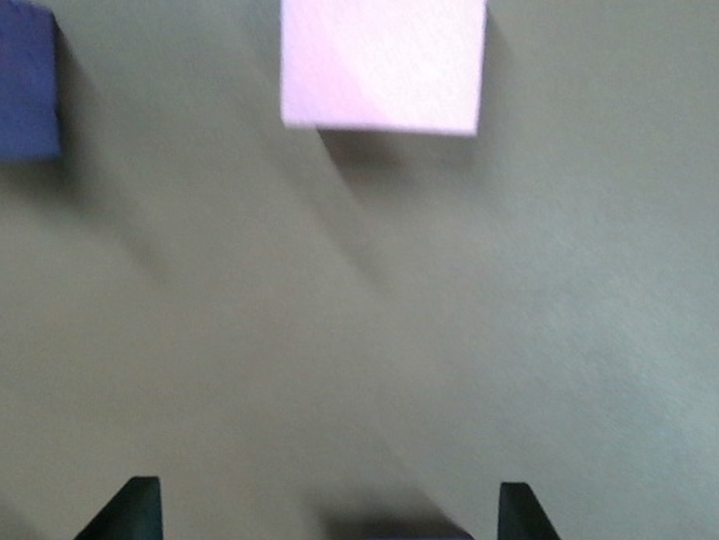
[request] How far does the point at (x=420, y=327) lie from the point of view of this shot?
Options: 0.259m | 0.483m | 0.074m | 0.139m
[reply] 0.259m
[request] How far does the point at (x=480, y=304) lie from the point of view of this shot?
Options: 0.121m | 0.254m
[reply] 0.254m
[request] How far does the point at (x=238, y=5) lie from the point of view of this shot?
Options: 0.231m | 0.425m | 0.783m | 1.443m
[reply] 0.231m
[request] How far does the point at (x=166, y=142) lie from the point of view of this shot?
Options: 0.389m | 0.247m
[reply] 0.247m
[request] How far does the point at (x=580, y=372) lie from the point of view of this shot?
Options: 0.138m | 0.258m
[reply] 0.258m
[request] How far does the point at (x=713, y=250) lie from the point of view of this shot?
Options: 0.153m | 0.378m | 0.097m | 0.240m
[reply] 0.240m
